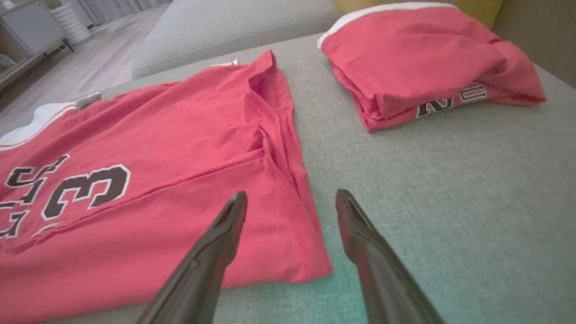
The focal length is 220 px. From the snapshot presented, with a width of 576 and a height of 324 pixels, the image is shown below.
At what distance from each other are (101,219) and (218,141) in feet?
0.334

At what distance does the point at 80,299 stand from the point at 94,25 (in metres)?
4.257

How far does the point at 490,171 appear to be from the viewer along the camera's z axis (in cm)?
14.4

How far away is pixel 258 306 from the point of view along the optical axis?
12.0 cm

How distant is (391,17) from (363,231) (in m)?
0.230

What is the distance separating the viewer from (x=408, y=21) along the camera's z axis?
0.193 m

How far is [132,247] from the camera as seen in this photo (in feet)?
0.469

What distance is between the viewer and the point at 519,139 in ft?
0.511

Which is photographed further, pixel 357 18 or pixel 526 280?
pixel 357 18

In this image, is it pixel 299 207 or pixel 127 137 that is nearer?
pixel 299 207

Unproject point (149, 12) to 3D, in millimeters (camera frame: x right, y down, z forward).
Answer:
(-1700, -2063, 2626)

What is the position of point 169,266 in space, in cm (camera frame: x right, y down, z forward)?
(-7.2, 5.3, 13.4)

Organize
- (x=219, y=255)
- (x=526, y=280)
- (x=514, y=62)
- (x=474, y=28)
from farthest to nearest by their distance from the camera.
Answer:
(x=474, y=28) → (x=514, y=62) → (x=526, y=280) → (x=219, y=255)

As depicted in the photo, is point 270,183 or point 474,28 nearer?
point 270,183

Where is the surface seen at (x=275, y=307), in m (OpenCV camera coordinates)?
(-0.007, 0.069, 0.119)

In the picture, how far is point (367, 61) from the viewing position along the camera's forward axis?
188 mm

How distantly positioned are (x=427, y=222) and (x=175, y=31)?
668 mm

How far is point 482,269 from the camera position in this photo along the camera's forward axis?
0.371 feet

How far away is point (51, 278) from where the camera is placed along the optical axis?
0.140m

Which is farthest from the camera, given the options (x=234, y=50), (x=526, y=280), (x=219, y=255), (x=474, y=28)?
(x=234, y=50)

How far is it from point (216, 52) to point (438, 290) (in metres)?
0.571

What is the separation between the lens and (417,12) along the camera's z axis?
0.210 meters

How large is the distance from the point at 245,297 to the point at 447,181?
14.6cm
